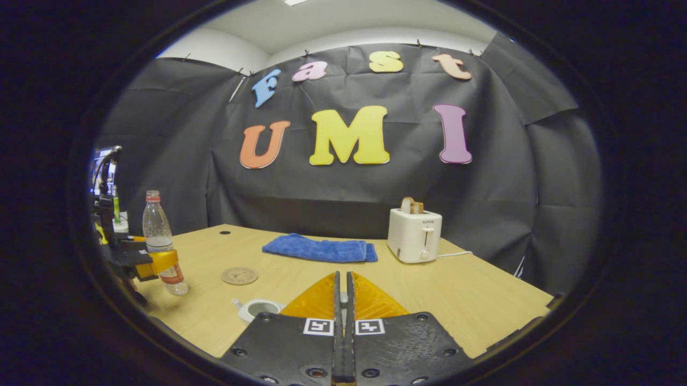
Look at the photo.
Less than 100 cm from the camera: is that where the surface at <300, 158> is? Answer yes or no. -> Yes
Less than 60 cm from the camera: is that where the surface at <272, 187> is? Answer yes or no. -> No
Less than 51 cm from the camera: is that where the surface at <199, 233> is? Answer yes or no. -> No
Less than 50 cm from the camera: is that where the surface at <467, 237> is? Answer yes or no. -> No
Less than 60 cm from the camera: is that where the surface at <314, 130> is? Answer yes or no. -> No
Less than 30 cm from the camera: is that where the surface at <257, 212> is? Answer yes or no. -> No
